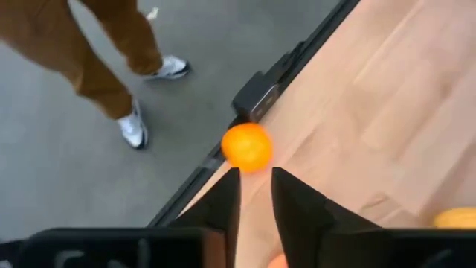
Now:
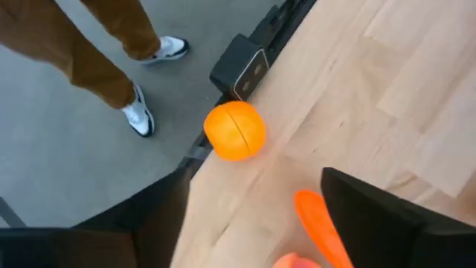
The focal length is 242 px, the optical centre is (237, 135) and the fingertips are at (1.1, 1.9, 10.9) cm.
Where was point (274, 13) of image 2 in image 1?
[285, 58]
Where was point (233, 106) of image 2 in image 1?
[248, 126]
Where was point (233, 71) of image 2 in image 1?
[251, 100]
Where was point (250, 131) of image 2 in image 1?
[261, 148]
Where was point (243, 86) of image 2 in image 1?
[257, 112]
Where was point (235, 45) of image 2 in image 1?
[254, 80]
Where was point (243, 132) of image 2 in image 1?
[255, 148]
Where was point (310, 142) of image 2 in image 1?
[307, 162]
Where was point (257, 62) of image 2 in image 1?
[270, 95]
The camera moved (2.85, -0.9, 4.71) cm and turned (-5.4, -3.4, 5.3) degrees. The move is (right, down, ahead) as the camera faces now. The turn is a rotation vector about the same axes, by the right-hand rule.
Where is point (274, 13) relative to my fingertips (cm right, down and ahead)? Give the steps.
Match in image 1: (285, 58)
Lens distortion: small
Without the rotation = (285, 58) rotated by (5.4, 3.4, -5.3) degrees = (293, 26)
Parallax in x = 293 - 274 = 19 px
Pixels from centre = 293 - 237 = 56 px
Depth = (focal length * move right - pixels from centre * move ahead) / parallax = (242 * 2.85 - 56 * 4.71) / 19 = (689.7 - 263.76) / 19 = 425.94 / 19 = 22.4 cm
Right of the camera = (x - centre x) * depth / focal length = (274 - 237) * 22.4 / 242 = 3.4 cm
Down from the camera = (y - centre y) * depth / focal length = (13 - 135) * 22.4 / 242 = -11.3 cm
Offset = (right, down, depth) - fingertips = (3.4, -11.3, 22.4) - (1.1, 1.9, 10.9) = (2.3, -13.2, 11.5) cm
Would the fingertips close on that exact spot? no
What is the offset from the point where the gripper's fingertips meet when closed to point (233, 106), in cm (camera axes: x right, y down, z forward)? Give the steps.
Match in image 1: (248, 126)
Lens distortion: small
Without the rotation = (248, 126) rotated by (5.4, 3.4, -5.3) degrees = (261, 101)
Parallax in x = 261 - 233 = 28 px
Pixels from centre = 261 - 237 = 24 px
Depth = (focal length * move right - pixels from centre * move ahead) / parallax = (242 * 2.85 - 24 * 4.71) / 28 = (689.7 - 113.04) / 28 = 576.66 / 28 = 20.6 cm
Right of the camera = (x - centre x) * depth / focal length = (233 - 237) * 20.6 / 242 = -0.3 cm
Down from the camera = (y - centre y) * depth / focal length = (106 - 135) * 20.6 / 242 = -2.5 cm
Offset = (right, down, depth) - fingertips = (-0.3, -2.5, 20.6) - (1.1, 1.9, 10.9) = (-1.4, -4.4, 9.7) cm
Would the fingertips close on that exact spot? no
